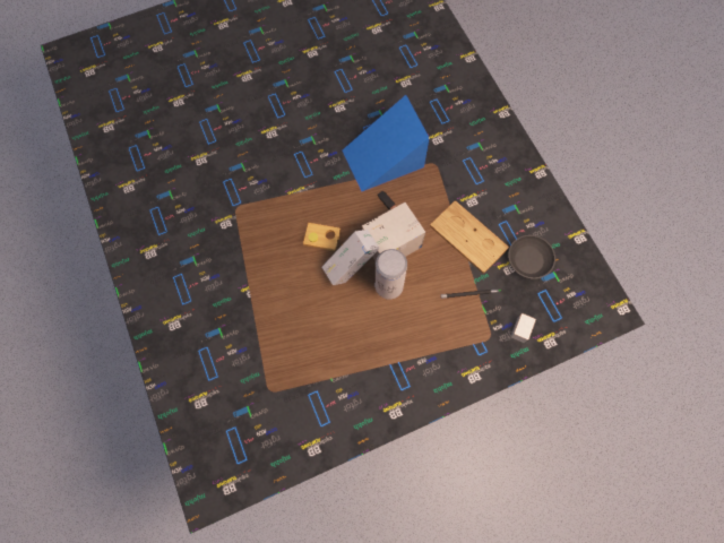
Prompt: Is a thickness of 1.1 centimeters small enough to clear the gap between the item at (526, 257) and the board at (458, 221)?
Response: No

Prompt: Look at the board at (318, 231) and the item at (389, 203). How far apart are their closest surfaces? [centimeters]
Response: Approximately 10.2 centimeters

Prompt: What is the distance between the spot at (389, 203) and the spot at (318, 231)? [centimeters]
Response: Approximately 15.2 centimeters

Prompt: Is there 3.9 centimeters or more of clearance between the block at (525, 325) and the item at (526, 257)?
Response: Yes

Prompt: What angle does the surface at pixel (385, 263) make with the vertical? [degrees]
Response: Approximately 89°

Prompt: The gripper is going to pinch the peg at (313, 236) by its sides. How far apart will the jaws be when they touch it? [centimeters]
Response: Approximately 1.8 centimeters

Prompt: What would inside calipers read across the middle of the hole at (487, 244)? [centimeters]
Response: Approximately 2.4 centimeters

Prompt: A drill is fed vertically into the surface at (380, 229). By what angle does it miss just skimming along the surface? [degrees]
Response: Approximately 90°

